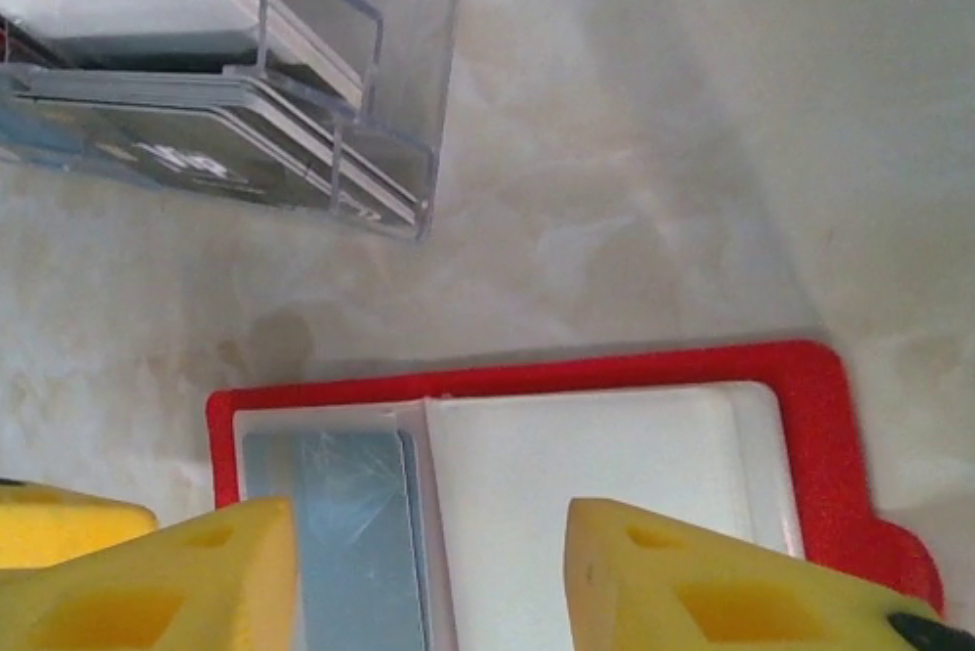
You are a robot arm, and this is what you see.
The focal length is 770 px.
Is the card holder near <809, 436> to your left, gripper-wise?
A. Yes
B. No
B
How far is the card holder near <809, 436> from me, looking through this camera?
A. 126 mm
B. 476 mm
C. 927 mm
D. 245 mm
A
